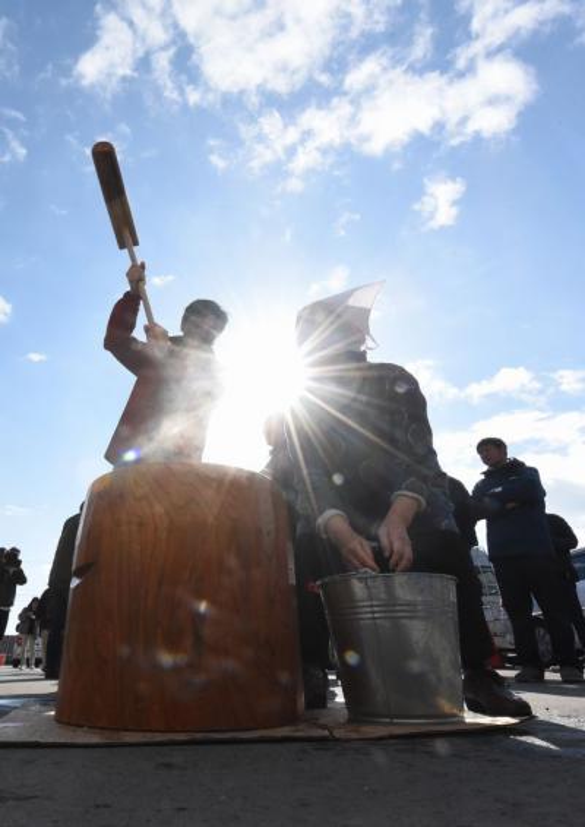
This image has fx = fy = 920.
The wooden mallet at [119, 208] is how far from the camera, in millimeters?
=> Roughly 3288 millimeters.
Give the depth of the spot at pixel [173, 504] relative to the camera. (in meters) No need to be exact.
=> Roughly 2.06 meters.
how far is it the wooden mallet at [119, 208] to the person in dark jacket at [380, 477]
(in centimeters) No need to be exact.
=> Roughly 150 centimeters.
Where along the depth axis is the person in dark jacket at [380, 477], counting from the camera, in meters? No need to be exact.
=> Roughly 2.46 meters.
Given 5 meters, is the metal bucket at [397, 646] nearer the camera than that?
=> Yes.
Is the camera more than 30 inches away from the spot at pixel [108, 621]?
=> Yes.
